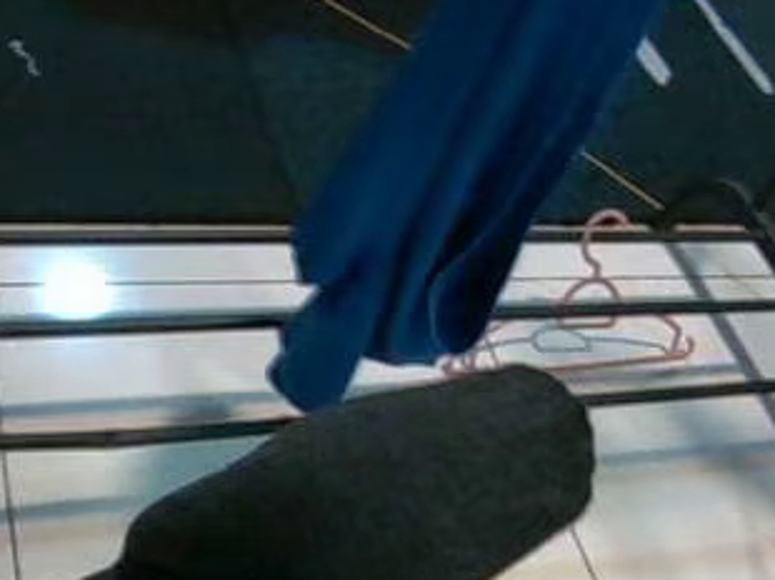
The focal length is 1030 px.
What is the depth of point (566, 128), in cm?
59.9
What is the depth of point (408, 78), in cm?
61.5
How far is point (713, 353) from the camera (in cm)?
122.6
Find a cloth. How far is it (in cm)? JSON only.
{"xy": [406, 243], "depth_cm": 68.8}
